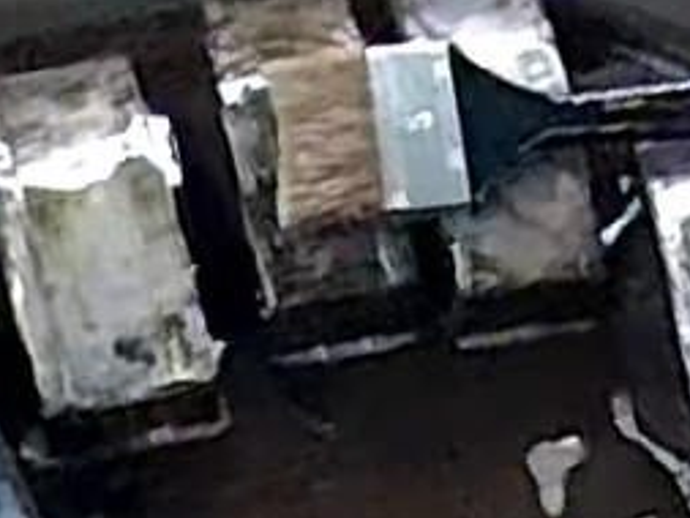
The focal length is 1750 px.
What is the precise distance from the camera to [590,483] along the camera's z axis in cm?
63.1

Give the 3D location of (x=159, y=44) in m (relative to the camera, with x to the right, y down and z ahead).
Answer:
(-0.078, -0.090, 0.753)

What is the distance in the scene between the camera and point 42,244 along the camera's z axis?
0.634 m

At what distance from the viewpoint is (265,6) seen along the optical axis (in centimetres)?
71.4

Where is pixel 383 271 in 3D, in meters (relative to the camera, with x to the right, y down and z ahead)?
(0.014, 0.005, 0.642)

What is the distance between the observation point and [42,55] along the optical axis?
74.3 centimetres

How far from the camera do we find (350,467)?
0.634 m

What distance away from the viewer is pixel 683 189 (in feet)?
2.084

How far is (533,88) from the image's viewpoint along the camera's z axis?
66.9 cm

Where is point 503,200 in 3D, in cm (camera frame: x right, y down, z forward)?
(5.8, -2.2, 64.2)

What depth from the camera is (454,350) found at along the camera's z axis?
0.663m

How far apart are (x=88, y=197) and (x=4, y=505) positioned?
11.9 centimetres

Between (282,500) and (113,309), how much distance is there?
0.090 meters

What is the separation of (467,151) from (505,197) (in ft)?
0.073

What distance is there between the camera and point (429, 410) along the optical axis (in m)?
0.651

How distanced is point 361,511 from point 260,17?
0.206 metres

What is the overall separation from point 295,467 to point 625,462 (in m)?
0.121
